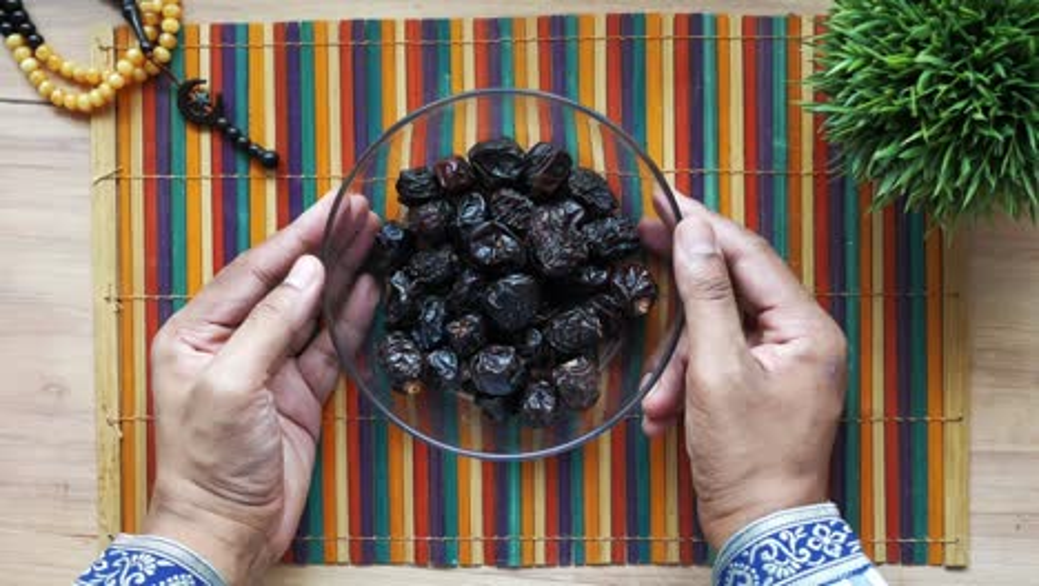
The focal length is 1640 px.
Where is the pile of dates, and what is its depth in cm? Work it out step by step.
Location: (507, 280)
Endpoints: (480, 407), (540, 143)
Span in pixels = √((540 − 480)² + (407 − 143)²) = 271 px
Actual span ≈ 12.4 cm
Depth = focal length × actual span / span in pixels = 1640 × 12.4 / 271 = 75.0 cm
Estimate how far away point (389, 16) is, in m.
0.810
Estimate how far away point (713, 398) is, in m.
0.745
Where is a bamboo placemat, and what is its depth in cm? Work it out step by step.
Location: (700, 147)
Endpoints: (94, 200), (960, 354)
Span in pixels = √((960 − 94)² + (354 − 200)²) = 880 px
Actual span ≈ 43.5 cm
Depth = focal length × actual span / span in pixels = 1640 × 43.5 / 880 = 81.1 cm
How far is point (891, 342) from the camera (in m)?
0.808
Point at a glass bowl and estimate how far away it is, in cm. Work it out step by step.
Location: (613, 356)
Endpoints: (489, 89), (525, 458)
Span in pixels = √((525 − 489)² + (458 − 89)²) = 371 px
Actual span ≈ 17.3 cm
Depth = focal length × actual span / span in pixels = 1640 × 17.3 / 371 = 76.5 cm
